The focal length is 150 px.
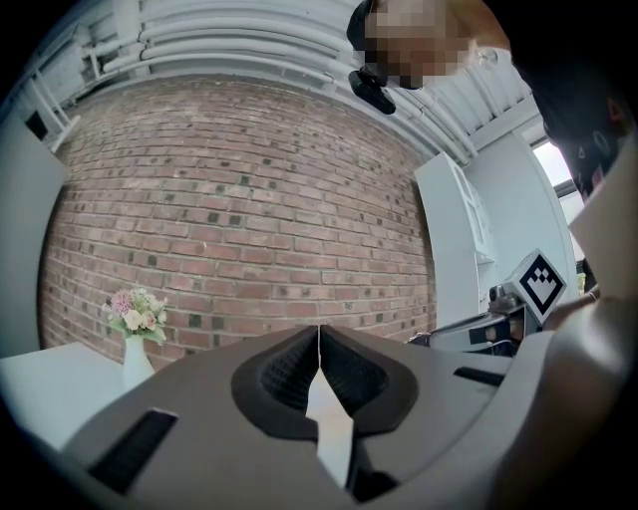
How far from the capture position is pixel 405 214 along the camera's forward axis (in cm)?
88.8

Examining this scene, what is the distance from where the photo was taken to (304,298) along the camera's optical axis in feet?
1.786

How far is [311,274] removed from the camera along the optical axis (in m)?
0.573

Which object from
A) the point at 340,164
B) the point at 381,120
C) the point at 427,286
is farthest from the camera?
the point at 381,120

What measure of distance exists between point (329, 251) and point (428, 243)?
2.628 ft

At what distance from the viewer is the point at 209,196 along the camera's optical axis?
485 millimetres

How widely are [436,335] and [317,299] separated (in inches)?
17.44

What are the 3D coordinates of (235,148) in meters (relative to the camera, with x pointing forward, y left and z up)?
(0.557, 0.375, 0.473)

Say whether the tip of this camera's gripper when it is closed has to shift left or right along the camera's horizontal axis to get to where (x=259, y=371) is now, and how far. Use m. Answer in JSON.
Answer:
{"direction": "left", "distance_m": 0.032}

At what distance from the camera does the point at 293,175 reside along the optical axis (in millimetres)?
634

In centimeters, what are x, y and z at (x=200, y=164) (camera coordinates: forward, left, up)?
(48.8, 49.4, 37.1)

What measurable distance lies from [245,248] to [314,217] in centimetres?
30.3

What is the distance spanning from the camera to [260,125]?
2.074 ft

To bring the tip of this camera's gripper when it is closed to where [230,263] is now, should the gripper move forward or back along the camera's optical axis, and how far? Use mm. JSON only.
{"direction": "forward", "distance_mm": 364}

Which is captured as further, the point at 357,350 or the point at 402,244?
the point at 402,244

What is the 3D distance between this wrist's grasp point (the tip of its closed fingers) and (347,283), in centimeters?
53.2

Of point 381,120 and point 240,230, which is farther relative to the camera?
point 381,120

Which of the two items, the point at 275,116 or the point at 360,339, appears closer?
the point at 360,339

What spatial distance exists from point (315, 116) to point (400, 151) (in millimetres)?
809

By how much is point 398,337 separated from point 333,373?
2.642 ft

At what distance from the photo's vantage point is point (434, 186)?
2.698 ft

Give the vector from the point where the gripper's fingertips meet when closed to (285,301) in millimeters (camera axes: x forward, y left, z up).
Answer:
(407, 124, -122)

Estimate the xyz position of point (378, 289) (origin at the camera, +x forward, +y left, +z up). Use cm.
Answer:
(68.1, -28.7, -17.7)

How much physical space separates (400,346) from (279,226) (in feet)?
1.817

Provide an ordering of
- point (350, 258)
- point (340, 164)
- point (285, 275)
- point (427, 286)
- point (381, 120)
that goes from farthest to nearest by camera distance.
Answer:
point (381, 120), point (427, 286), point (340, 164), point (350, 258), point (285, 275)

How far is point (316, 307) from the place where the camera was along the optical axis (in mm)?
554

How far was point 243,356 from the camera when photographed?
6.0 cm
